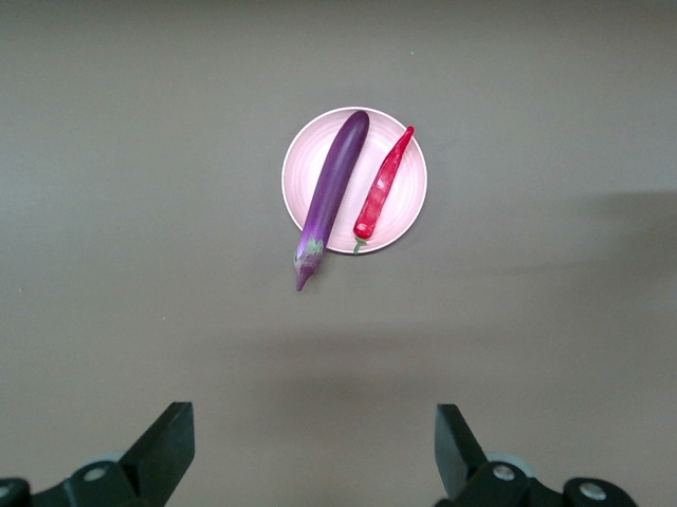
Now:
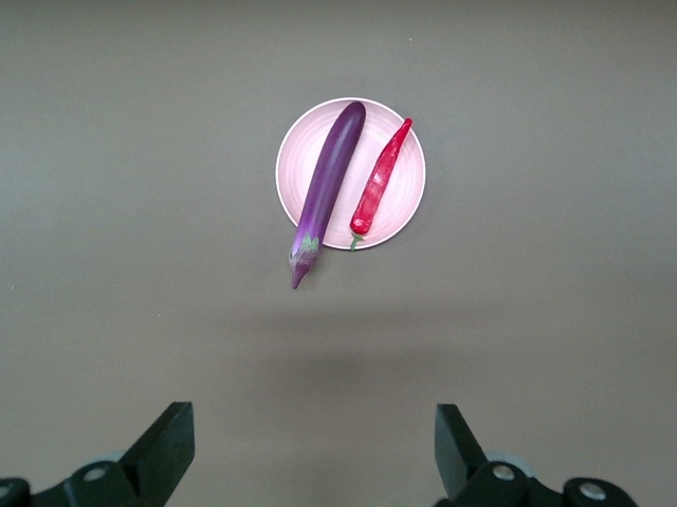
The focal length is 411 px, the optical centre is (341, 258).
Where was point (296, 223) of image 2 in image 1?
[301, 227]
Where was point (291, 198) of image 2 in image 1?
[296, 203]
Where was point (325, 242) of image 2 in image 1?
[329, 246]
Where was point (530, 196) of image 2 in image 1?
[528, 204]
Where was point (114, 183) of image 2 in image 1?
[123, 187]
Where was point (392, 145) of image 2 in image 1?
[395, 152]
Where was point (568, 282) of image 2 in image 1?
[566, 287]
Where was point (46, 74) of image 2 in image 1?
[60, 82]
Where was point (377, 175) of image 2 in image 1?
[380, 181]
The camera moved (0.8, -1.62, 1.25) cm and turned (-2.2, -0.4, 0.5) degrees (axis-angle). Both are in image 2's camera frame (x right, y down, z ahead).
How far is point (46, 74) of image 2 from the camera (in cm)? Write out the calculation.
In image 1: (60, 82)
Lens distortion: small
Corrected for the turn = (60, 82) rotated by (2.2, 0.4, -0.5) degrees = (58, 66)
Shift in x = 58 - 46 = 12 px
Pixels from centre = 58 - 341 = -283 px
Depth = (focal length * move right - pixels from centre * move ahead) / shift = (411 * 0.8 - (-283) * 1.25) / 12 = (328.8 - (-353.75)) / 12 = 682.55 / 12 = 56.9 cm
